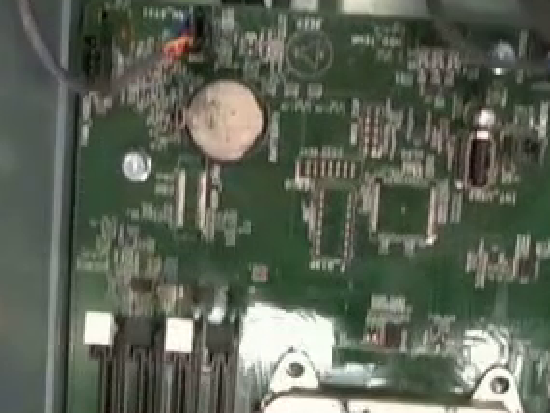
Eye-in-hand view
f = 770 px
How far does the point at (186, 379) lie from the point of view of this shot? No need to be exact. 8 in, roughly.
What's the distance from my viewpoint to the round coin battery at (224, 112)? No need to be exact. 8 in, roughly.
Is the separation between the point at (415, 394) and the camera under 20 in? Yes.
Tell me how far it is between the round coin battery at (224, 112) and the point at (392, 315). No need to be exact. Somewhere around 3 in.
